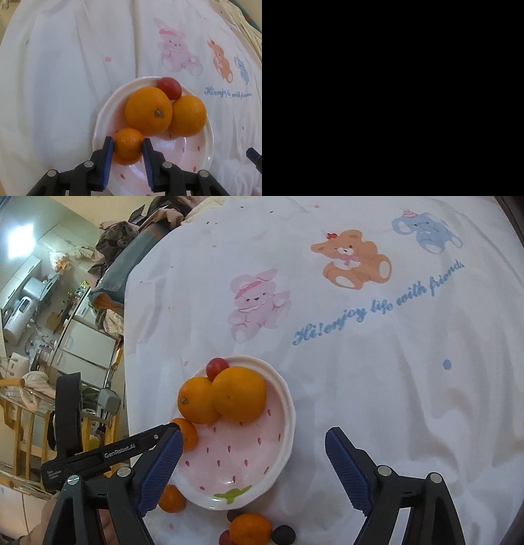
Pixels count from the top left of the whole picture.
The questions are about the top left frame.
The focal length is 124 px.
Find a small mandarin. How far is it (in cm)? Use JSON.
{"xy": [128, 146], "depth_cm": 11.8}
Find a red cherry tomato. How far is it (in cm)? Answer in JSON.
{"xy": [170, 85], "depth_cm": 16.1}
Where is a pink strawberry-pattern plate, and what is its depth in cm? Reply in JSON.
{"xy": [205, 154], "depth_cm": 17.5}
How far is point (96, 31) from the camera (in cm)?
18.1
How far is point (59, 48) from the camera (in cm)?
15.2
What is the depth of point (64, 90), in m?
0.148
